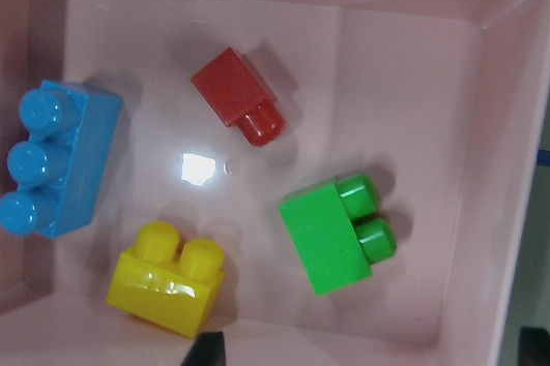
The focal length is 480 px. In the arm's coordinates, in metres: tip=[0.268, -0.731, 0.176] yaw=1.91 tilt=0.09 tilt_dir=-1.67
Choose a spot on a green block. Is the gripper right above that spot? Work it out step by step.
Green block: at (337, 250)
Going straight down, the gripper lands at: (371, 242)
Offset right in the image: about -0.022 m
Offset up in the image: about -0.004 m
Image right, in the arm's axes = (cos(yaw), sin(yaw)) = (cos(1.91), sin(1.91)) = (-0.333, 0.943)
Image up, in the arm's axes = (-sin(yaw), cos(yaw)) = (-0.943, -0.333)
Move = offset right * image right + offset up * image up = -0.022 * (-0.333, 0.943) + (-0.004) * (-0.943, -0.333) = (0.011, -0.019) m
Target = tip + move = (0.268, -0.731) + (0.011, -0.019) = (0.279, -0.750) m
Length of the move = sqrt(0.011^2 + (-0.019)^2) = 0.022 m
Lined up (within 0.02 m)? 0.022 >= 0.02, so no
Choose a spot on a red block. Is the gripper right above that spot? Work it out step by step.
Red block: at (231, 87)
Going straight down, the gripper lands at: (371, 242)
Offset right in the image: about -0.083 m
Offset up in the image: about 0.098 m
Image right, in the arm's axes = (cos(yaw), sin(yaw)) = (cos(1.91), sin(1.91)) = (-0.333, 0.943)
Image up, in the arm's axes = (-sin(yaw), cos(yaw)) = (-0.943, -0.333)
Move = offset right * image right + offset up * image up = -0.083 * (-0.333, 0.943) + 0.098 * (-0.943, -0.333) = (-0.065, -0.111) m
Target = tip + move = (0.268, -0.731) + (-0.065, -0.111) = (0.203, -0.842) m
Length of the move = sqrt((-0.065)^2 + (-0.111)^2) = 0.129 m
Lined up (within 0.02 m)? 0.129 >= 0.02, so no
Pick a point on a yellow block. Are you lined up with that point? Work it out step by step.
Yellow block: at (169, 291)
Going straight down, the gripper lands at: (371, 242)
Offset right in the image: about -0.132 m
Offset up in the image: about -0.031 m
Image right, in the arm's axes = (cos(yaw), sin(yaw)) = (cos(1.91), sin(1.91)) = (-0.333, 0.943)
Image up, in the arm's axes = (-sin(yaw), cos(yaw)) = (-0.943, -0.333)
Move = offset right * image right + offset up * image up = -0.132 * (-0.333, 0.943) + (-0.031) * (-0.943, -0.333) = (0.073, -0.114) m
Target = tip + move = (0.268, -0.731) + (0.073, -0.114) = (0.341, -0.845) m
Length of the move = sqrt(0.073^2 + (-0.114)^2) = 0.135 m
Lined up (within 0.02 m)? 0.135 >= 0.02, so no
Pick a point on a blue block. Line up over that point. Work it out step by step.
Blue block: at (69, 118)
Going straight down, the gripper lands at: (371, 242)
Offset right in the image: about -0.185 m
Offset up in the image: about 0.082 m
Image right, in the arm's axes = (cos(yaw), sin(yaw)) = (cos(1.91), sin(1.91)) = (-0.333, 0.943)
Image up, in the arm's axes = (-sin(yaw), cos(yaw)) = (-0.943, -0.333)
Move = offset right * image right + offset up * image up = -0.185 * (-0.333, 0.943) + 0.082 * (-0.943, -0.333) = (-0.016, -0.202) m
Target = tip + move = (0.268, -0.731) + (-0.016, -0.202) = (0.252, -0.933) m
Length of the move = sqrt((-0.016)^2 + (-0.202)^2) = 0.203 m
Lined up already (within 0.02 m)? 0.203 >= 0.02, so no
